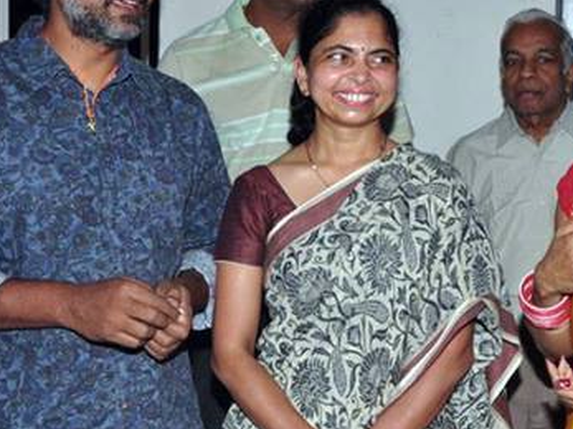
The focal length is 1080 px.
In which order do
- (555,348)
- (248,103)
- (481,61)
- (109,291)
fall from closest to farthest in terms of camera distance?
(109,291) → (555,348) → (248,103) → (481,61)

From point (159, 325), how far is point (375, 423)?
0.50 meters

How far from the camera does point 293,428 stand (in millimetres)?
2124

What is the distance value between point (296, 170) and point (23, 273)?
23.2 inches

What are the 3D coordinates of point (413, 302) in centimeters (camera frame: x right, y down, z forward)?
(25, 18, 213)

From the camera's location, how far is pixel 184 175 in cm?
218

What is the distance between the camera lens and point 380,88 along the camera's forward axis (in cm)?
223

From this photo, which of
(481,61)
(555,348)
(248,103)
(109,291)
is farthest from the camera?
(481,61)

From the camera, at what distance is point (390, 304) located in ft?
6.95

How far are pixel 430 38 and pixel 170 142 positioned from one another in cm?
236

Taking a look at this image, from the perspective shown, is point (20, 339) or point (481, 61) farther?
point (481, 61)

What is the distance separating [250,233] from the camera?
2188 mm

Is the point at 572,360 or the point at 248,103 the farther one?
the point at 248,103

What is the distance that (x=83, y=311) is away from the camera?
6.25 feet

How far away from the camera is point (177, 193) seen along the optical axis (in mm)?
2147

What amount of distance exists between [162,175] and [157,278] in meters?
0.20

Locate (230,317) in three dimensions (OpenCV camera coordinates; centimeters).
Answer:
(-11, 21, 219)

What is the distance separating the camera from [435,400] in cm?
213

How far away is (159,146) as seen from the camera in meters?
2.14

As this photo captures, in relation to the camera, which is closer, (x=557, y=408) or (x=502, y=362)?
(x=502, y=362)

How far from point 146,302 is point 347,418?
1.65ft

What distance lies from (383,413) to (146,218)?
1.97ft

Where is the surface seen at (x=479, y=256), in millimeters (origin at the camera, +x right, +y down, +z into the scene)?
(397, 87, 2200)
